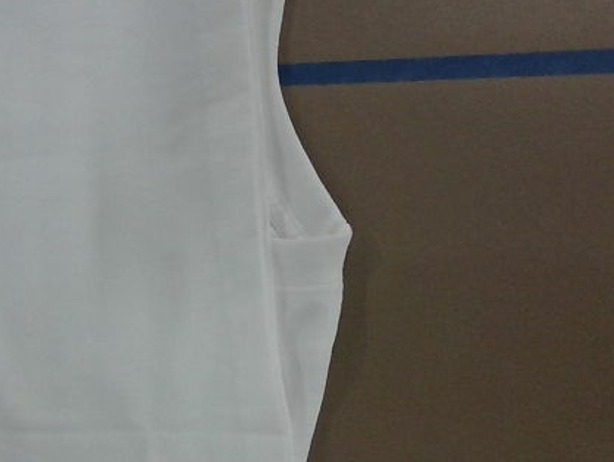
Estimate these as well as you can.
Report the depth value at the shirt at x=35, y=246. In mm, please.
Roughly 311 millimetres.
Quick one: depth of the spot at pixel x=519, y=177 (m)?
Roughly 0.279 metres.
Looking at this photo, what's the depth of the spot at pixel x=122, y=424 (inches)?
Roughly 11.7 inches.
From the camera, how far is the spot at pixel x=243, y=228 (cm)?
Roughly 29.3 centimetres.
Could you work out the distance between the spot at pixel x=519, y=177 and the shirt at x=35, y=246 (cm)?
Roughly 21.6 centimetres.
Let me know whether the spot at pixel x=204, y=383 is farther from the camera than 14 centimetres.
Yes.
